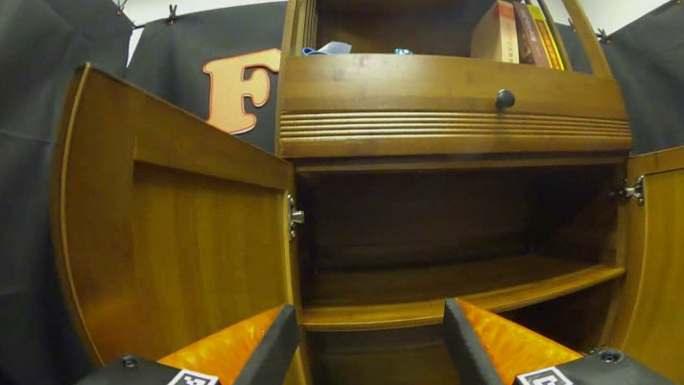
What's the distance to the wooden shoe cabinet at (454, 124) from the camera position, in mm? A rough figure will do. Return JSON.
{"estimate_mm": 346}
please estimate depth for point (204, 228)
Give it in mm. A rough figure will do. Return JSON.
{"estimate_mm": 182}
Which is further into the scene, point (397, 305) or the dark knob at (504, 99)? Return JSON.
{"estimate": "point (397, 305)"}
